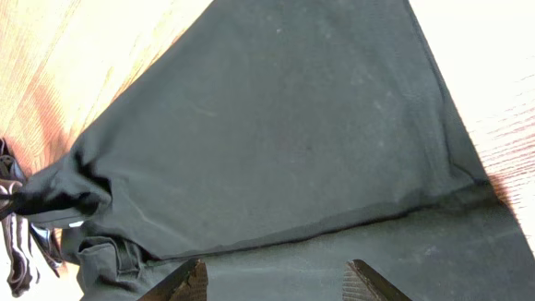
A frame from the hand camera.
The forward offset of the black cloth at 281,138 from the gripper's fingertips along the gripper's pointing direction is 6.6 inches.
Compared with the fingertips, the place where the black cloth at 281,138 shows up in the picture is higher.
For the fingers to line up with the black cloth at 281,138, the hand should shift 0.2 inches right.
